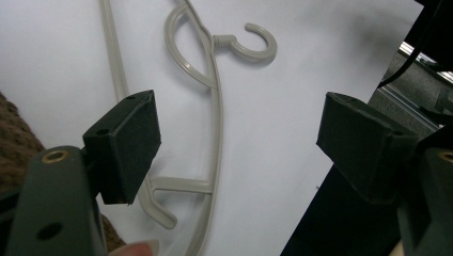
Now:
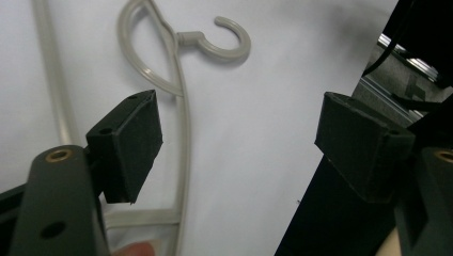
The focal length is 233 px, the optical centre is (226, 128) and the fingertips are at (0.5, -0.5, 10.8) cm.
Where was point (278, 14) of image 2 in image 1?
[303, 21]
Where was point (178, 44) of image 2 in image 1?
[214, 45]
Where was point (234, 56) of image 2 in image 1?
[262, 56]
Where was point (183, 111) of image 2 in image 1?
[217, 102]
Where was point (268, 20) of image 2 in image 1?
[293, 27]
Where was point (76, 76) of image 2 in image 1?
[129, 68]
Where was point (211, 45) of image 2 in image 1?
[241, 47]
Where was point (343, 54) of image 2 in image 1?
[364, 60]
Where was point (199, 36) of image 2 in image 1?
[232, 39]
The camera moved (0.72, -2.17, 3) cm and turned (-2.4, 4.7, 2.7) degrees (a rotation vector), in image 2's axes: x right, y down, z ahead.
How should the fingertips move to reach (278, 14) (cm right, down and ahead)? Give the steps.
In image 1: (303, 21)
Lens distortion: small
Corrected for the turn = (303, 21) rotated by (2.4, -4.7, -2.7) degrees = (278, 8)
Disparity in y = 8 - 14 = -6 px, too small to triangulate
Depth ≈ 29.6 cm
Right of the camera = (x - centre x) · depth / focal length = (278 - 226) · 29.6 / 233 = 6.6 cm
Down from the camera = (y - centre y) · depth / focal length = (14 - 128) · 29.6 / 233 = -14.5 cm
From the fingertips = (right, down, depth) - fingertips = (6.6, -14.5, 29.6) - (0.5, -0.5, 10.8) = (6.1, -14.0, 18.8) cm
Would the fingertips close on that exact spot? no
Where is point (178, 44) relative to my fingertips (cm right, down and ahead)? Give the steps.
In image 1: (214, 45)
Lens distortion: small
Corrected for the turn = (214, 45) rotated by (2.4, -4.7, -2.7) degrees = (190, 34)
Disparity in x = 190 - 178 = 12 px
Pixels from centre = 190 - 226 = -36 px
Depth = (focal length · move right - pixels from centre · move ahead) / disparity = (233 · 0.72 - (-36) · 3) / 12 = (167.76 - (-108)) / 12 = 275.76 / 12 = 23.0 cm
Right of the camera = (x - centre x) · depth / focal length = (178 - 226) · 23.0 / 233 = -4.7 cm
Down from the camera = (y - centre y) · depth / focal length = (44 - 128) · 23.0 / 233 = -8.3 cm
From the fingertips = (right, down, depth) - fingertips = (-4.7, -8.3, 23.0) - (0.5, -0.5, 10.8) = (-5.2, -7.8, 12.2) cm
Would the fingertips close on that exact spot? no
